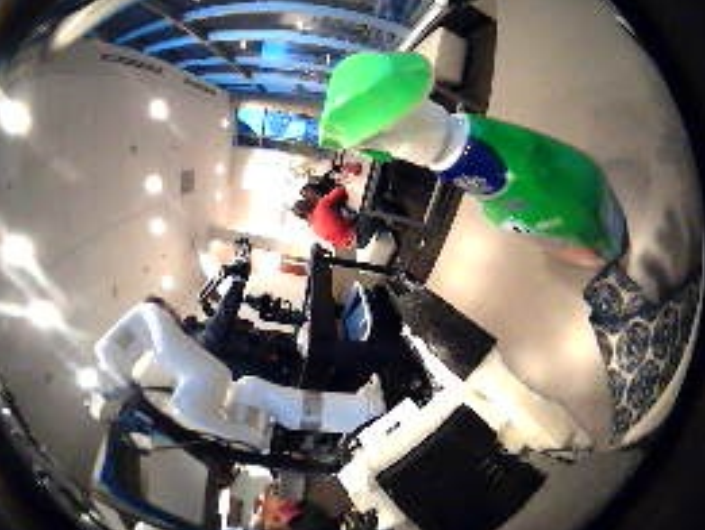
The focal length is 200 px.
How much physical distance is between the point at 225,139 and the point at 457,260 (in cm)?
629.1

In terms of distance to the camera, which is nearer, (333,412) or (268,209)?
(333,412)

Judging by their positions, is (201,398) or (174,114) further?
(174,114)

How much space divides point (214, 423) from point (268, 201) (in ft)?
19.403

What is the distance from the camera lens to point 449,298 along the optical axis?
0.375 m

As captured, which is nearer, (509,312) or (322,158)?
(509,312)

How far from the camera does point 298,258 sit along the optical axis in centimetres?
601.0

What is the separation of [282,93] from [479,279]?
613.6 centimetres

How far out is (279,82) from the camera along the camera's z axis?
3418 mm

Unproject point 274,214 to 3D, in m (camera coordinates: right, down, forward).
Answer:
(-2.234, -1.424, 5.514)

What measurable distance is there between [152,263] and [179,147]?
2459mm

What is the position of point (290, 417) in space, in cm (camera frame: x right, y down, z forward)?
(-12.3, 32.6, 36.5)

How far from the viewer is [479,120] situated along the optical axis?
7.6cm

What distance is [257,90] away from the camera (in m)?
3.795

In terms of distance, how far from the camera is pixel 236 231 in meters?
5.470

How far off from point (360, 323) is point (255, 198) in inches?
220.87

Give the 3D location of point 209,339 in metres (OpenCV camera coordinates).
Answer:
(-0.707, 0.388, 0.858)

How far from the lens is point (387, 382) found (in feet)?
1.485

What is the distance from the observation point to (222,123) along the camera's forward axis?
393.3 centimetres

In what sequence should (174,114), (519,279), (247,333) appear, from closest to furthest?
1. (519,279)
2. (247,333)
3. (174,114)

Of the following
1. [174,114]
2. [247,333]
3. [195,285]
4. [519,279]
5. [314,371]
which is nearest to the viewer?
[519,279]

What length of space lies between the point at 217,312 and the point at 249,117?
5720 millimetres

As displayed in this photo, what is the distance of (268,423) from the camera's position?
0.343 meters
